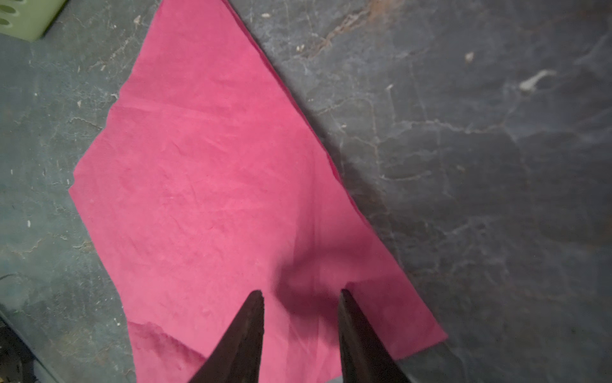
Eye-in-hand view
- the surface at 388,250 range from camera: 8.9 cm
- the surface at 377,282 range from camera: 9.0 cm
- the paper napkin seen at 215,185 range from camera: 11.7 cm
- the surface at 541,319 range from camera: 7.2 cm
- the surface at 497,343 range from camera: 7.7 cm
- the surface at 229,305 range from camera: 12.0 cm
